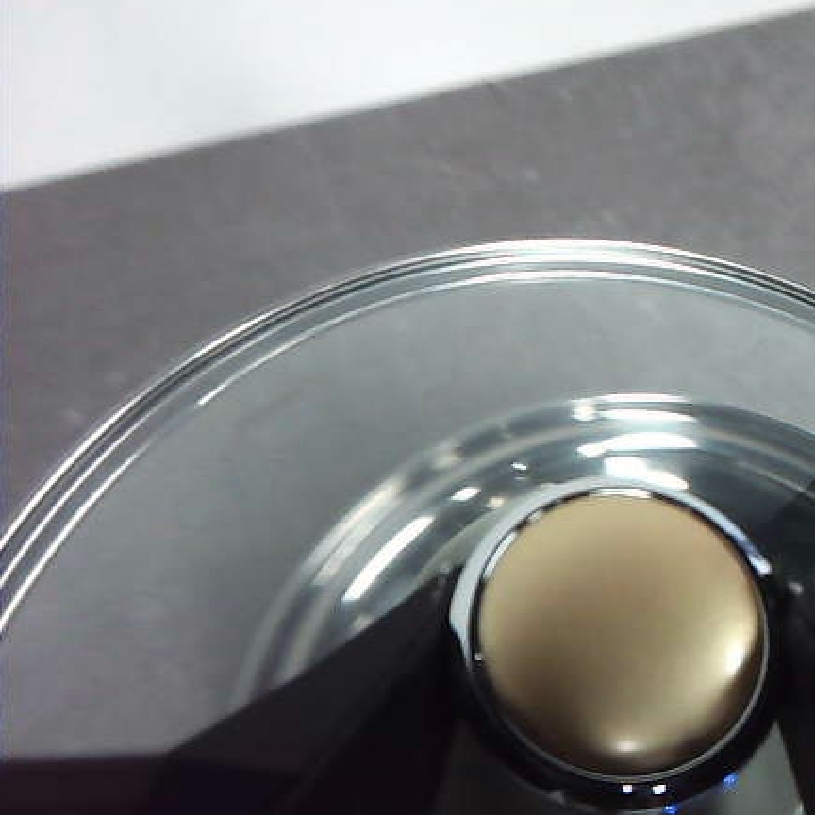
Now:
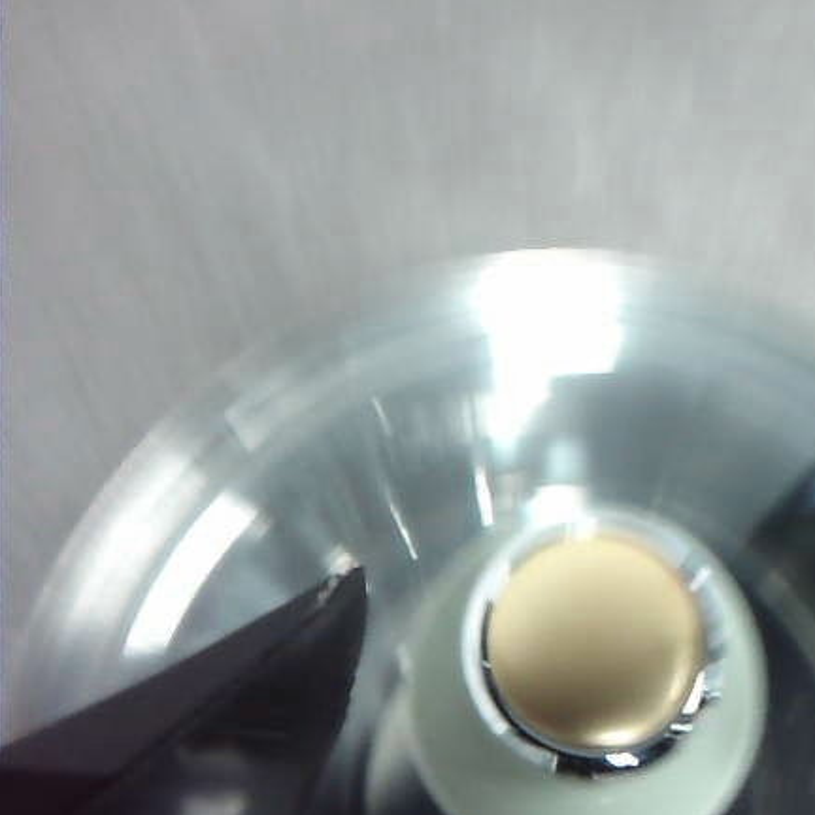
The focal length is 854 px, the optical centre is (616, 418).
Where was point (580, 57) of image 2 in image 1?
[644, 172]
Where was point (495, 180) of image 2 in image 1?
hidden
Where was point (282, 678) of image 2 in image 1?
on the gripper
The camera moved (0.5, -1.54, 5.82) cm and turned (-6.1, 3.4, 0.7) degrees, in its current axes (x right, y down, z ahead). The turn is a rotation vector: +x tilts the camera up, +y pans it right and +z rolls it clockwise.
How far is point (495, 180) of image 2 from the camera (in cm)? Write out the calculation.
In image 1: hidden, so can't triangulate
Estimated depth ≈ 50.5 cm
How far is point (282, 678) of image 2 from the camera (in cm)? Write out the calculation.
In image 1: it moves with the camera, so can't triangulate
Estimated depth ≈ 10.4 cm
